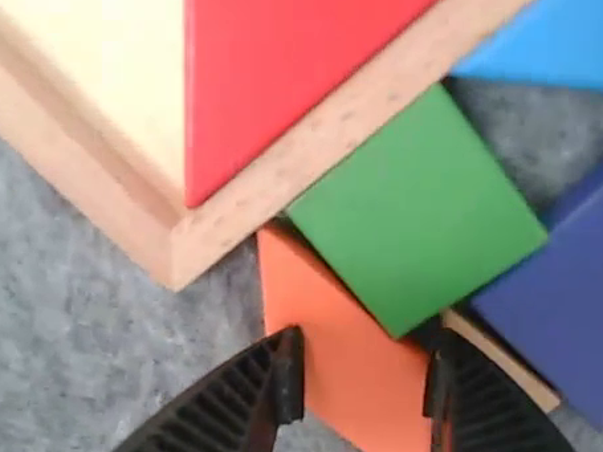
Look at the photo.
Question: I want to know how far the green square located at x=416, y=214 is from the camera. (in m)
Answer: I'd say 0.108 m.

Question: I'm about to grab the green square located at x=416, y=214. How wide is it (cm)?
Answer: I'd put it at 3.5 cm.

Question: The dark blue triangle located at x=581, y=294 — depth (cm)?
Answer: Around 11.8 cm.

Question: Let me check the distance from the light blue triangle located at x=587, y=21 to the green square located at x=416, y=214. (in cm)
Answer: ~4.1 cm

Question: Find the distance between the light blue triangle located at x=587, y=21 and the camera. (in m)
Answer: Looks like 0.096 m.

